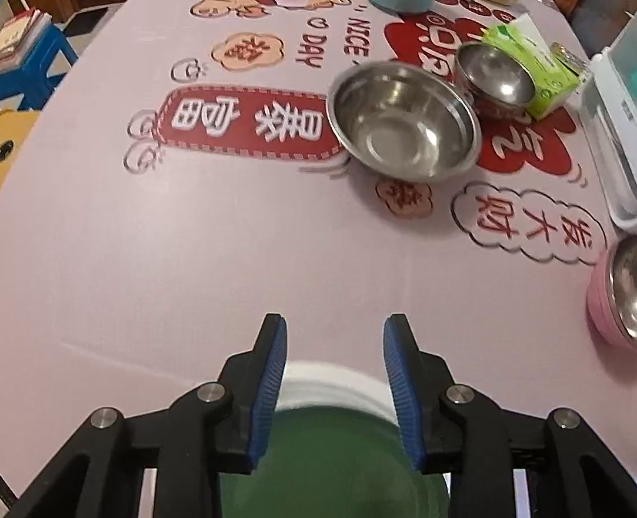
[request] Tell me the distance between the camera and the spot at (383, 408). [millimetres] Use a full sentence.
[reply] The distance between the lens and the spot at (383, 408) is 251 mm.
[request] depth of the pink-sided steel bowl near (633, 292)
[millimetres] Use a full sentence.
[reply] Along the camera's viewing axis, the pink-sided steel bowl near (633, 292) is 278 mm out.
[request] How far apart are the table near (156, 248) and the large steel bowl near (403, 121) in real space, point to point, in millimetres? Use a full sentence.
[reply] The straight-line distance between the table near (156, 248) and the large steel bowl near (403, 121) is 277 mm.
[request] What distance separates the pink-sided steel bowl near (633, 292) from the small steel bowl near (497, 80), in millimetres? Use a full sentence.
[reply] The pink-sided steel bowl near (633, 292) and the small steel bowl near (497, 80) sit about 295 mm from each other.
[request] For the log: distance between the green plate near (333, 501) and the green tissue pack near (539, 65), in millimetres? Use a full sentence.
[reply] The real-world distance between the green plate near (333, 501) and the green tissue pack near (539, 65) is approximately 516 mm.
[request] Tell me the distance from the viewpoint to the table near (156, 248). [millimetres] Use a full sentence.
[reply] In this image, the depth of the table near (156, 248) is roughly 298 mm.
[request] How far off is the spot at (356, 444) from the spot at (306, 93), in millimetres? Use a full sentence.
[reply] The real-world distance between the spot at (306, 93) and the spot at (356, 444) is approximately 345 mm.
